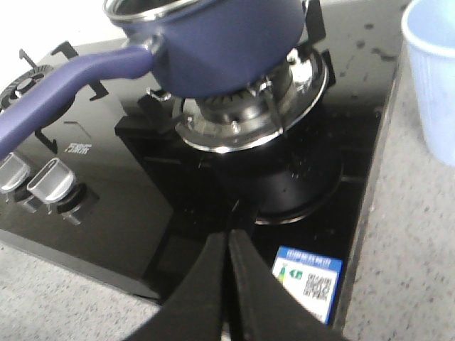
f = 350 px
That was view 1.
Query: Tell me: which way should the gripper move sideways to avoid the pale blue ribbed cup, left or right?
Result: left
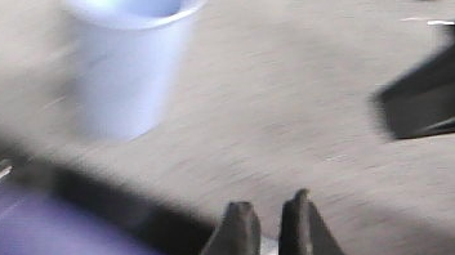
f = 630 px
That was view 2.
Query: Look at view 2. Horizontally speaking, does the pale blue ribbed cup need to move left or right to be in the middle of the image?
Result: right
